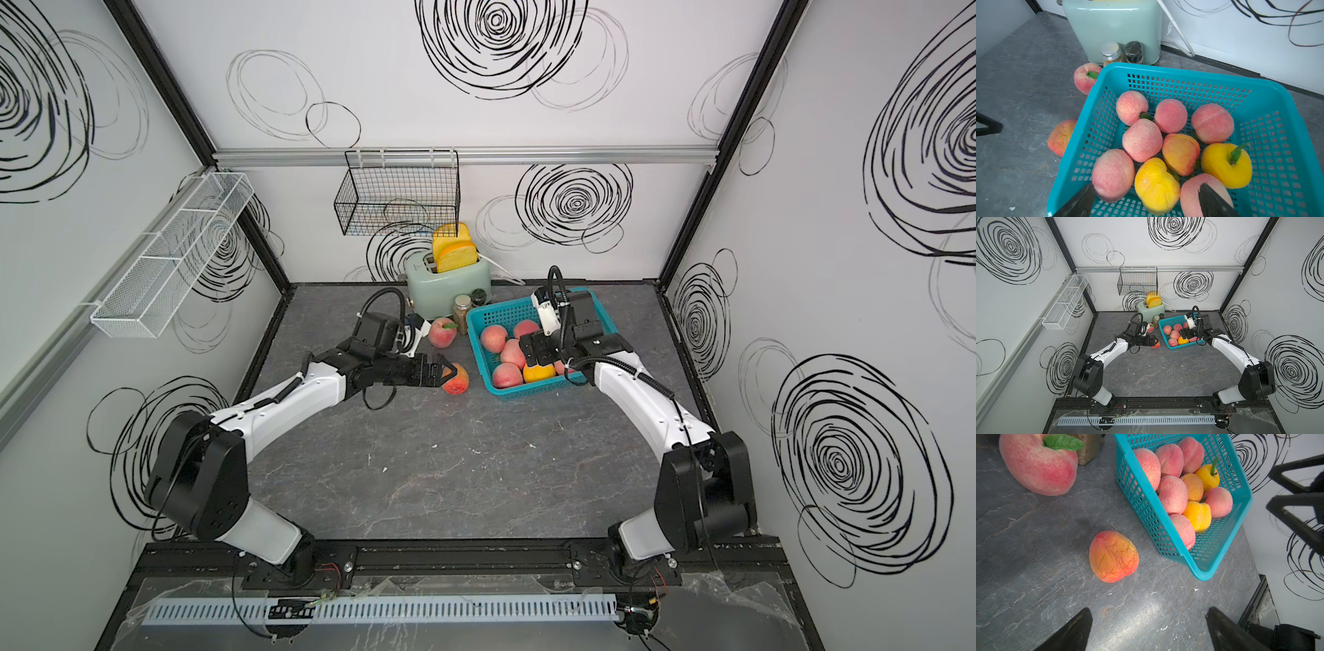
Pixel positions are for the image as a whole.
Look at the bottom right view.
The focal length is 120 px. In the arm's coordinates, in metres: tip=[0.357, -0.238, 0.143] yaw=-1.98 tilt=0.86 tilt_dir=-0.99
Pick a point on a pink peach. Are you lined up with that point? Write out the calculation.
Pink peach: pixel (1038, 467)
Going straight down, the gripper lands at: (1105, 590)
Offset right in the image: about -0.096 m
Offset up in the image: about 0.132 m
Image right, in the arm's axes = (cos(yaw), sin(yaw)) = (cos(-1.98), sin(-1.98)) = (-0.398, -0.917)
Image up, in the arm's axes = (-sin(yaw), cos(yaw)) = (0.917, -0.398)
Move = offset right * image right + offset up * image up = -0.096 * (-0.398, -0.917) + 0.132 * (0.917, -0.398) = (0.159, 0.035) m
Target = tip + move = (0.357, -0.238) + (0.159, 0.035) = (0.516, -0.203) m
Distance to move = sqrt(0.159^2 + 0.035^2) = 0.163 m
Lined up (within 0.02 m)? 0.163 >= 0.02, so no
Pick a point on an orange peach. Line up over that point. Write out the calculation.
Orange peach: pixel (1113, 556)
Going straight down, the gripper lands at: (1105, 590)
Offset right in the image: about -0.010 m (as if seen from straight overhead; perspective puts the point's pixel right of the landing spot)
Offset up in the image: about 0.047 m
Image right, in the arm's axes = (cos(yaw), sin(yaw)) = (cos(-1.98), sin(-1.98)) = (-0.398, -0.917)
Image up, in the arm's axes = (-sin(yaw), cos(yaw)) = (0.917, -0.398)
Move = offset right * image right + offset up * image up = -0.010 * (-0.398, -0.917) + 0.047 * (0.917, -0.398) = (0.047, -0.010) m
Target = tip + move = (0.357, -0.238) + (0.047, -0.010) = (0.404, -0.248) m
Distance to move = sqrt(0.047^2 + (-0.010)^2) = 0.048 m
Lined up to begin with (within 0.02 m)? 0.048 >= 0.02, so no
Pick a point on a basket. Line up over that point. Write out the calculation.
Basket: pixel (1201, 573)
Going straight down, the gripper lands at: (1105, 590)
Offset right in the image: about 0.112 m
Offset up in the image: about 0.027 m
Image right, in the arm's axes = (cos(yaw), sin(yaw)) = (cos(-1.98), sin(-1.98)) = (-0.398, -0.917)
Image up, in the arm's axes = (-sin(yaw), cos(yaw)) = (0.917, -0.398)
Move = offset right * image right + offset up * image up = 0.112 * (-0.398, -0.917) + 0.027 * (0.917, -0.398) = (-0.020, -0.113) m
Target = tip + move = (0.357, -0.238) + (-0.020, -0.113) = (0.337, -0.351) m
Distance to move = sqrt((-0.020)^2 + (-0.113)^2) = 0.115 m
Lined up to begin with (within 0.02 m)? 0.115 >= 0.02, so no
